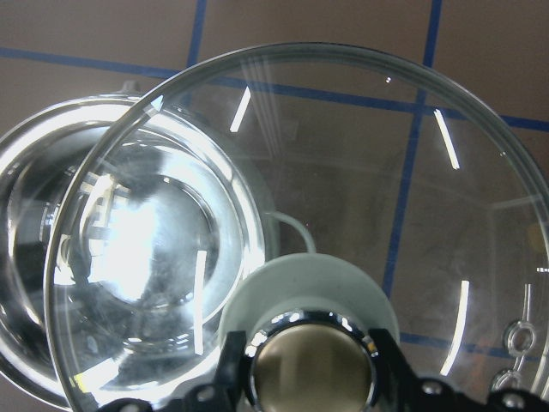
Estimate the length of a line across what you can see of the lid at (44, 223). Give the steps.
True span ≈ 21.6 cm
Edge pixels: (10, 379), (72, 101)
Apparent span = √((72 − 10)² + (379 − 101)²) = 285 px
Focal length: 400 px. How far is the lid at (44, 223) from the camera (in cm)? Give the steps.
Distance from the camera = focal length × true span ÷ apparent span = 400 × 21.6 ÷ 285 = 30.3 cm
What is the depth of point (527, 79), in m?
0.405
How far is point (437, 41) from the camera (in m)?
0.407
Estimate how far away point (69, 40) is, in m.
0.423
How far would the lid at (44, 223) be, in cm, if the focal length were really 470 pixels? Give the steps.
Distance from the camera = focal length × true span ÷ apparent span = 470 × 21.6 ÷ 285 = 35.6 cm
